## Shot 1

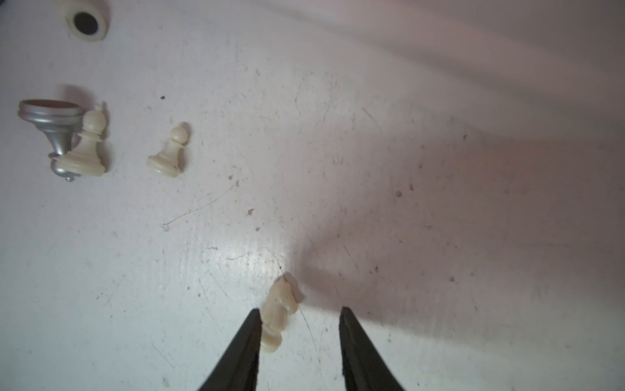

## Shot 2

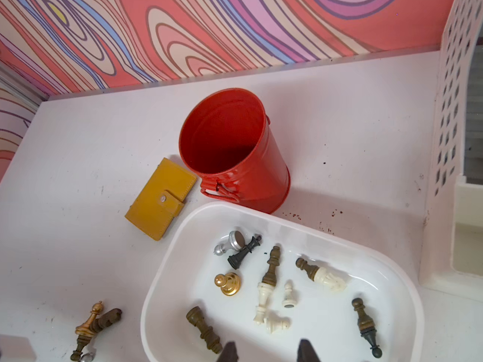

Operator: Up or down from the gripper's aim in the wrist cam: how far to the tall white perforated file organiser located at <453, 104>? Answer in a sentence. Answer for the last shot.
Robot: In the gripper's own frame, the tall white perforated file organiser located at <453, 104>'s up/down displacement from the approach line is 0.066 meters up.
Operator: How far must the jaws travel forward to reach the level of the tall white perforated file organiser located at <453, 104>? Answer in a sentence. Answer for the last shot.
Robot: Looking down the gripper's axis, the fingertips are behind the tall white perforated file organiser located at <453, 104> by 0.191 meters.
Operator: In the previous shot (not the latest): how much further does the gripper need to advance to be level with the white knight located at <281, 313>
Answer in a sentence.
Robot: Depth-wise, along the approach, the white knight located at <281, 313> lies in front of the fingers by 0.015 meters.
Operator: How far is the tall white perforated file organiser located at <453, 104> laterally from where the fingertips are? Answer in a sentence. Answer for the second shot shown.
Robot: Measured left/right from the fingertips, the tall white perforated file organiser located at <453, 104> sits 0.172 meters right.
